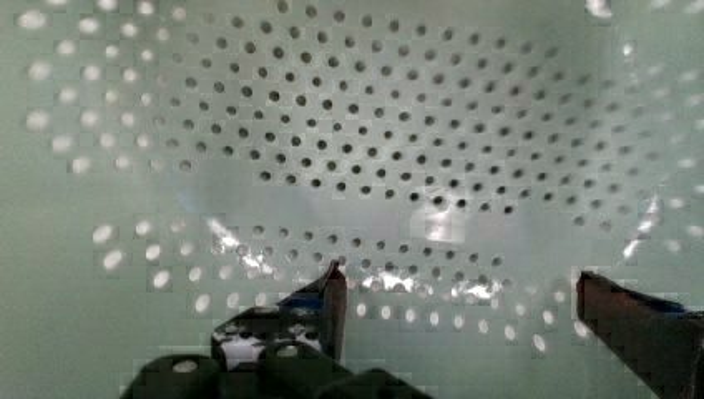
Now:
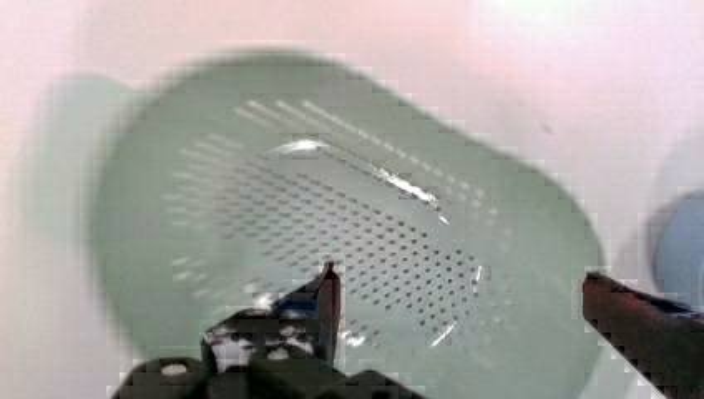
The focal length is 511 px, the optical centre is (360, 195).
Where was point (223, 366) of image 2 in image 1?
on the gripper
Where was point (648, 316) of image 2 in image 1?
on the gripper
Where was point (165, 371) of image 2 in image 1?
on the gripper
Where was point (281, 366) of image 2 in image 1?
on the gripper
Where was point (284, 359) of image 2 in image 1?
on the gripper
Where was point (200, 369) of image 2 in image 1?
on the gripper
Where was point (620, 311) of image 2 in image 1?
on the gripper
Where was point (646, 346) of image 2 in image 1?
on the gripper
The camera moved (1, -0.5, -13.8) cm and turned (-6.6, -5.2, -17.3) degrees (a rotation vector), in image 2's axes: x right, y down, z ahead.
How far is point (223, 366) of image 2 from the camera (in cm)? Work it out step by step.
Same point in image 1: it moves with the camera, so can't triangulate
Depth by eye: about 10.3 cm
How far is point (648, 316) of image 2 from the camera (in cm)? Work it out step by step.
Same point in image 1: it moves with the camera, so can't triangulate
Depth by eye: about 13.5 cm
